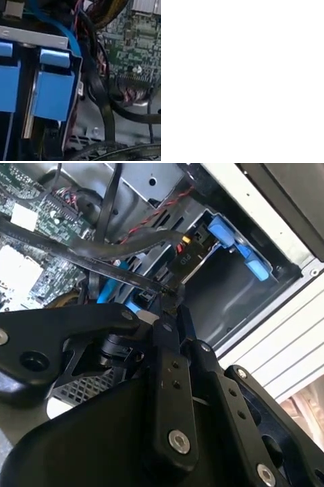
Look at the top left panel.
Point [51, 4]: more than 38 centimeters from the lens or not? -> no
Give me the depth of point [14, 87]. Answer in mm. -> 179 millimeters
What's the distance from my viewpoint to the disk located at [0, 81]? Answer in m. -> 0.176 meters
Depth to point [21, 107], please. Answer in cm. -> 19.7 centimeters
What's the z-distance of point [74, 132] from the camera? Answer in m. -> 0.340 meters
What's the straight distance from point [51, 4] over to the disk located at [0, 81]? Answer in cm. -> 9.5 centimeters
